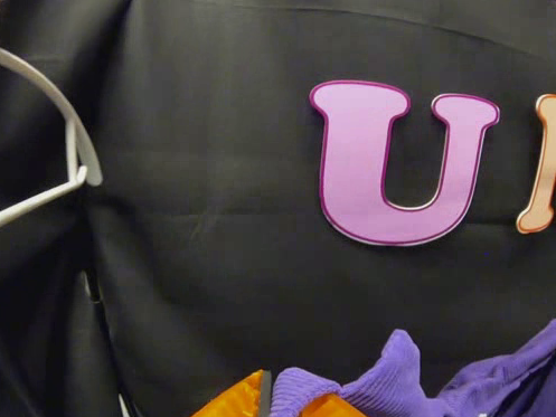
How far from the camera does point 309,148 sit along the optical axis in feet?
1.710

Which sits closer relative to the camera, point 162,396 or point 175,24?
point 175,24

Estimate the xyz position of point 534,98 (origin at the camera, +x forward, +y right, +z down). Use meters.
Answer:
(0.493, 0.459, -0.225)

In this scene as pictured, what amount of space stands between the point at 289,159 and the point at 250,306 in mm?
274

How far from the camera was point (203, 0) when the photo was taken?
1.463 feet

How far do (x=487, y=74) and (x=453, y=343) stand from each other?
584mm

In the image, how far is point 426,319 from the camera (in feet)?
1.975

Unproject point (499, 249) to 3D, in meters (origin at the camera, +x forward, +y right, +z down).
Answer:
(0.570, 0.412, 0.086)

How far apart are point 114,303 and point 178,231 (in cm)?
19.0

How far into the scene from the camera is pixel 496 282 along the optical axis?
1.924ft

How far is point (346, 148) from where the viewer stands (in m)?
0.524

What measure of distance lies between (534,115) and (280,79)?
45.5 centimetres

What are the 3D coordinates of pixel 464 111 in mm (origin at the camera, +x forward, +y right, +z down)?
(508, 305, -181)

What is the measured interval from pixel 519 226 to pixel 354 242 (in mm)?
327

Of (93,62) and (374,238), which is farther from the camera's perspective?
(374,238)

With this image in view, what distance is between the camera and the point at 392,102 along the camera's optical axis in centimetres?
50.7

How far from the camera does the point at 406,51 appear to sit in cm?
48.8

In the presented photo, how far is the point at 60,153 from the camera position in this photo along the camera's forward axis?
397mm

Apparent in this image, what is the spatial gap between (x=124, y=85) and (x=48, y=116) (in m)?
0.135

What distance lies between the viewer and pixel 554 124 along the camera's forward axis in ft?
1.622
